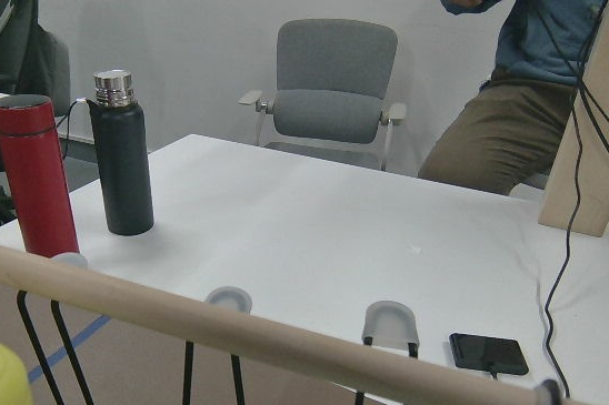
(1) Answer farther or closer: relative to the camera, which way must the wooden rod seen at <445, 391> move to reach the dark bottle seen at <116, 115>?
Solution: farther
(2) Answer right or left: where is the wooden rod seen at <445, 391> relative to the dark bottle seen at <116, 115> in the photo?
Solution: right
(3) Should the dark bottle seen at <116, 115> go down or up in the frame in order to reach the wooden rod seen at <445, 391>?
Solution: down
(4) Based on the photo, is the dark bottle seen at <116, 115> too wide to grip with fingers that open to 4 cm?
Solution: Yes.
